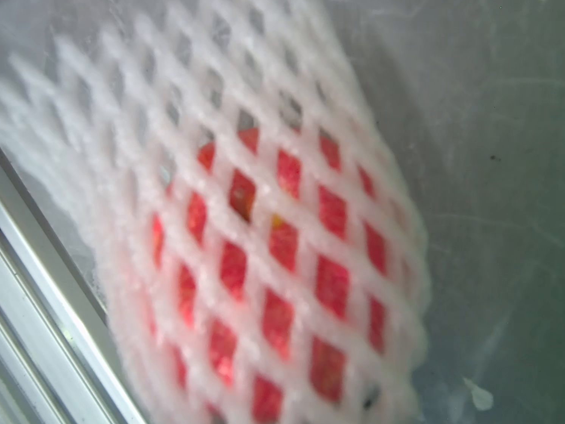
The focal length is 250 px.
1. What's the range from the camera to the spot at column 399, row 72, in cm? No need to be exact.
about 9 centimetres
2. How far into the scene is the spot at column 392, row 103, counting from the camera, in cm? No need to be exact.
about 9 centimetres
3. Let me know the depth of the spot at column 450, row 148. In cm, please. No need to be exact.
about 9 centimetres
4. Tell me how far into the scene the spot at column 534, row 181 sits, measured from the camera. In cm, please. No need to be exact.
about 9 centimetres
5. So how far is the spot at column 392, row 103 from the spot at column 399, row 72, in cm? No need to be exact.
about 1 centimetre
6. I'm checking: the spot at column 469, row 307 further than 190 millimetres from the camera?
no
